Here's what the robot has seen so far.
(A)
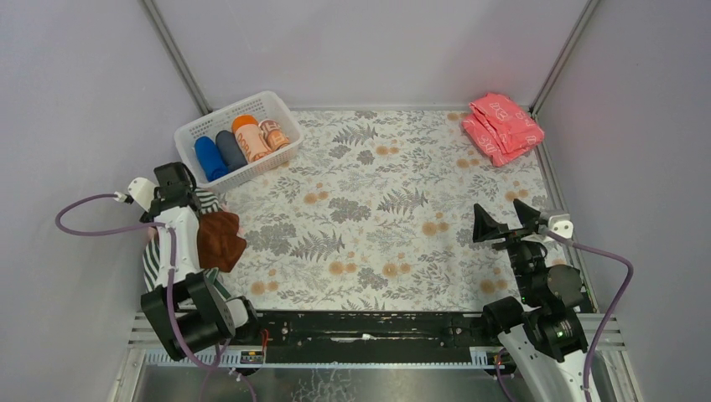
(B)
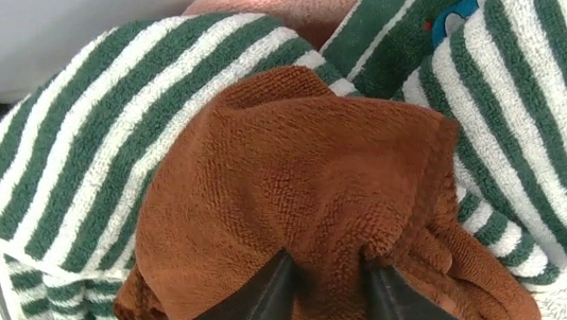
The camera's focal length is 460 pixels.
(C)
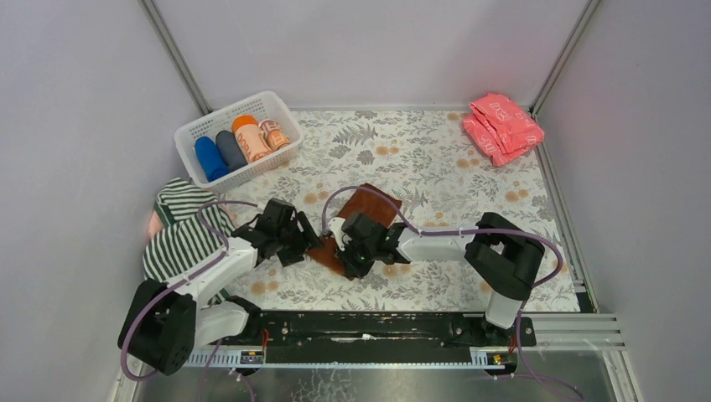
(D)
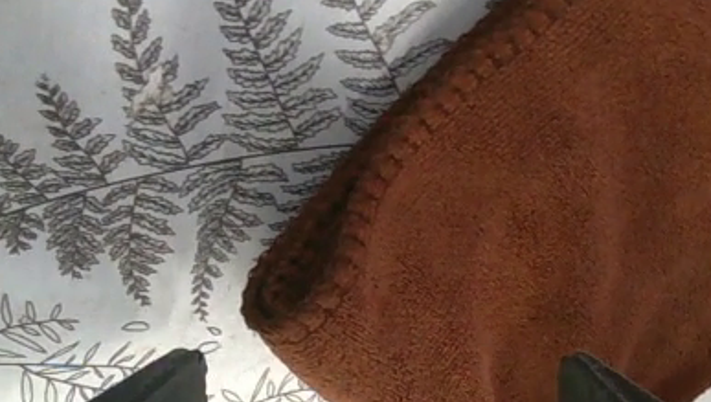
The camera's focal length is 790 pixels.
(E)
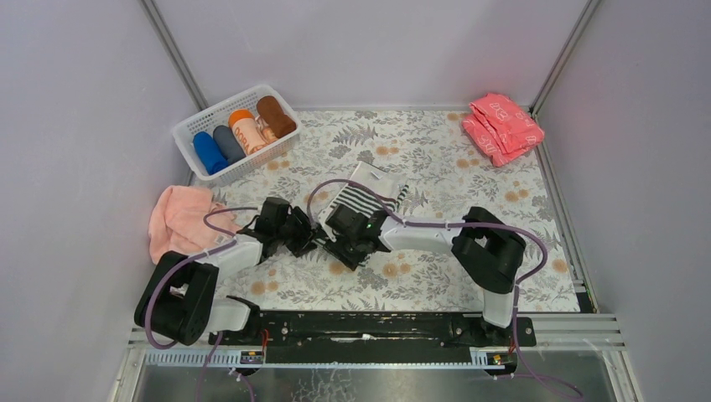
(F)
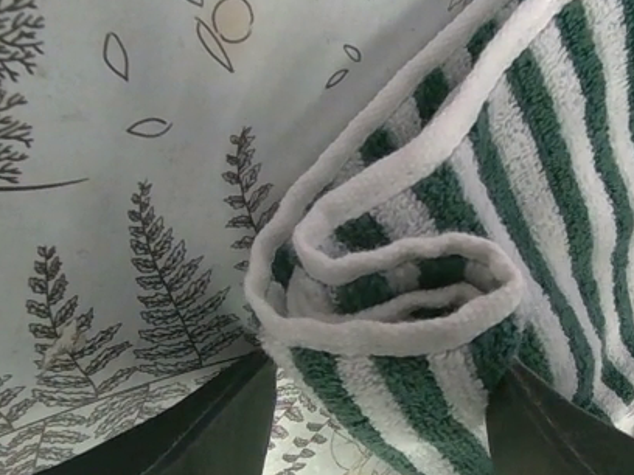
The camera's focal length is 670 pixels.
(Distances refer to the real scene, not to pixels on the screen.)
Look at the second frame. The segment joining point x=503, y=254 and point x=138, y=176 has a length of sixteen centimetres.
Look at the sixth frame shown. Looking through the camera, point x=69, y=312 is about twelve centimetres away.
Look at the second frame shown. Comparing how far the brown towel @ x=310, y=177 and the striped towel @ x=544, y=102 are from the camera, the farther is the striped towel.
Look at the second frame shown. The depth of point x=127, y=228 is twenty-one centimetres.
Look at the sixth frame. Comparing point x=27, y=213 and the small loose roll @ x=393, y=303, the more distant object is the small loose roll @ x=393, y=303.
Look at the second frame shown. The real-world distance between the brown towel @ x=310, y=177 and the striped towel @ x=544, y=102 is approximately ten centimetres.
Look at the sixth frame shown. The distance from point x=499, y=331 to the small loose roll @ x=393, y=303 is two centimetres.
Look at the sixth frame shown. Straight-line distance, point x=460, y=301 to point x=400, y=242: two centimetres.
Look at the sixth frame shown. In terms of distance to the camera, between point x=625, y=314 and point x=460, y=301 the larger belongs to point x=625, y=314.
